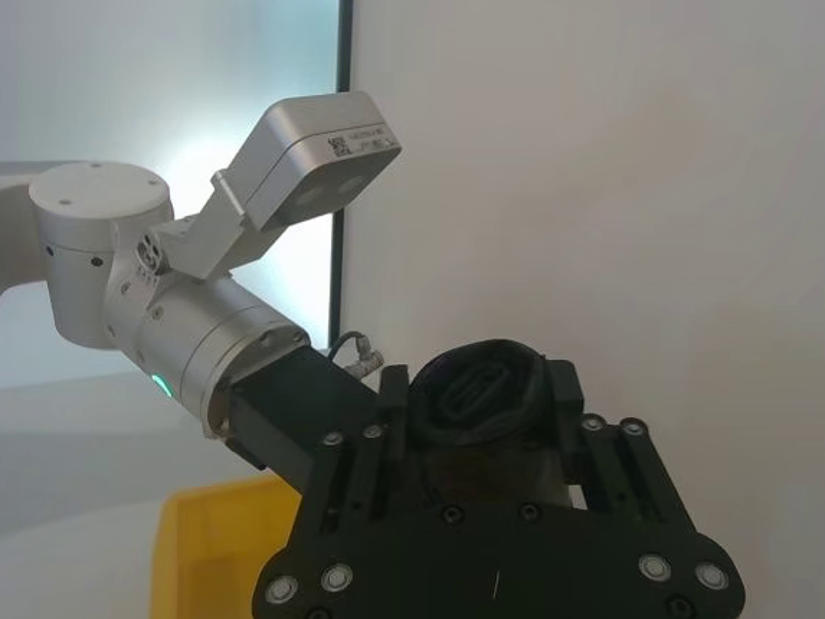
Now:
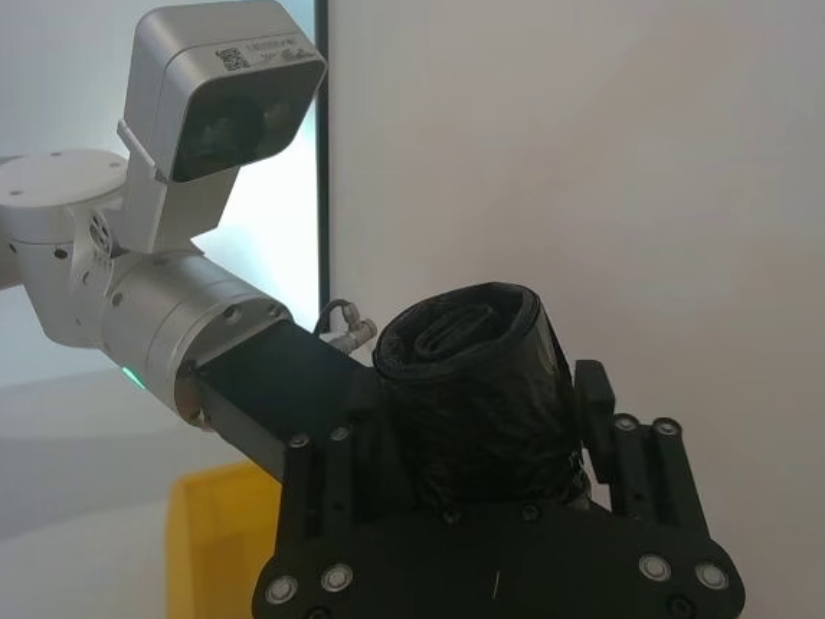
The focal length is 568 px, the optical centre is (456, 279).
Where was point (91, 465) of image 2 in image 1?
[89, 471]
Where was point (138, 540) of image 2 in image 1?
[129, 553]
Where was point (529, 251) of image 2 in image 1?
[545, 281]
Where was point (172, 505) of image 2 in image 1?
[162, 523]
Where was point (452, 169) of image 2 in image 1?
[472, 192]
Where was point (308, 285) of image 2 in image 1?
[319, 304]
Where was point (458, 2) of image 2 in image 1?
[486, 24]
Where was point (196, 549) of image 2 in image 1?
[184, 570]
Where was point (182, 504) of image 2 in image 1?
[173, 522]
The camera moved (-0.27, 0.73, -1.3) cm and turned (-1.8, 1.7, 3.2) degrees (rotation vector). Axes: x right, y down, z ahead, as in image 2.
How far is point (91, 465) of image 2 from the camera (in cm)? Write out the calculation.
In image 1: (89, 471)
Lens distortion: small
Without the rotation = (89, 471) rotated by (1.8, -1.7, -3.2) degrees = (80, 476)
Shift in x = 80 − 91 = -11 px
Pixels from centre = 80 − 456 = -376 px
Depth = (focal length × move right − pixels from centre × move ahead) ÷ shift = (568 × (-0.27) − (-376) × (-1.3)) ÷ (-11) = (-153.36 − 488.8) ÷ (-11) = -642.16 ÷ (-11) = 58.4 cm
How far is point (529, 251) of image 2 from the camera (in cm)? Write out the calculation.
In image 1: (545, 281)
Lens distortion: small
Without the rotation = (545, 281) rotated by (1.8, -1.7, -3.2) degrees = (527, 259)
Shift in y = 259 − 251 = 8 px, too small to triangulate
Depth ≈ 46.5 cm
